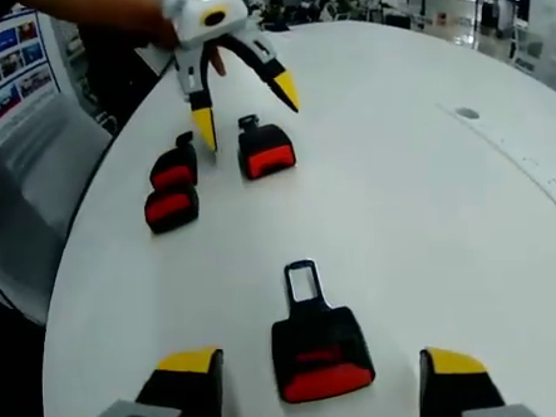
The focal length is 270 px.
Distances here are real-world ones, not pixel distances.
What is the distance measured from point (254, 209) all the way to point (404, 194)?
13.1 centimetres

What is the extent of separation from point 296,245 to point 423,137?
0.202m

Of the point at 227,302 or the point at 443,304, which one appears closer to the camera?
the point at 443,304

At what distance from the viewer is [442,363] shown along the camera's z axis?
0.071 metres

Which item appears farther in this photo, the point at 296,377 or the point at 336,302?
the point at 336,302

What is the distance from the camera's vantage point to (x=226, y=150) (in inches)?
12.62

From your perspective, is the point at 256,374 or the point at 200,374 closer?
the point at 200,374

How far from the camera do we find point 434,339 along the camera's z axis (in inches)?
4.76

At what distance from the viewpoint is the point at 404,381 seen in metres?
0.109

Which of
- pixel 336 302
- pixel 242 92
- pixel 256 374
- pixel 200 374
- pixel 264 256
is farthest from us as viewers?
pixel 242 92

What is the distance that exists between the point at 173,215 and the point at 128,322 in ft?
0.328

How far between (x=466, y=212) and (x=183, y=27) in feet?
1.023

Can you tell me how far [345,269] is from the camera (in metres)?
0.170

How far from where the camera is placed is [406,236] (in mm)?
178

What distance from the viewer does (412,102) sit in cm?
33.8

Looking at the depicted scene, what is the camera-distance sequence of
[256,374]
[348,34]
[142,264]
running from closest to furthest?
[256,374], [142,264], [348,34]

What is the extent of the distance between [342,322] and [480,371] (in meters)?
0.073

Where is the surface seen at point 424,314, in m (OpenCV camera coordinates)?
(0.089, 0.064, 0.134)

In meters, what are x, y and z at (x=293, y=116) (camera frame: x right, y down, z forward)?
(0.018, -0.128, 0.352)

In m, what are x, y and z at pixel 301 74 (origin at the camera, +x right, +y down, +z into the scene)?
(0.042, -0.281, 0.504)

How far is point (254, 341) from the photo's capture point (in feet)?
0.486

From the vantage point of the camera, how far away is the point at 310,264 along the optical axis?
175 mm

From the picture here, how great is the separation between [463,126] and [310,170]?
0.223 m
